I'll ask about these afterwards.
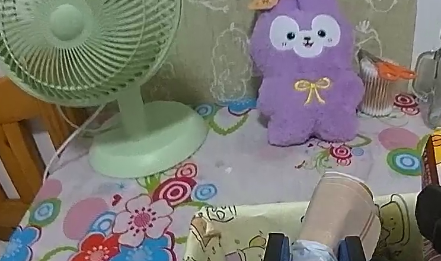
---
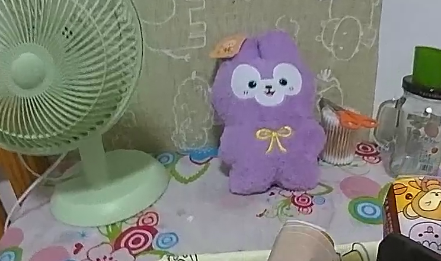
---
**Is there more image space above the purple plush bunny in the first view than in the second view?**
no

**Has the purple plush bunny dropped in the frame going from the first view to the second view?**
yes

